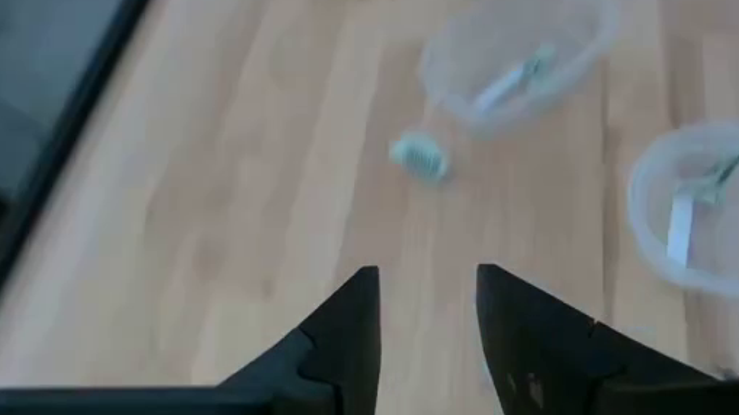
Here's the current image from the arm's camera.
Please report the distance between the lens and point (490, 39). 0.40 m.
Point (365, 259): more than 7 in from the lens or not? Yep.
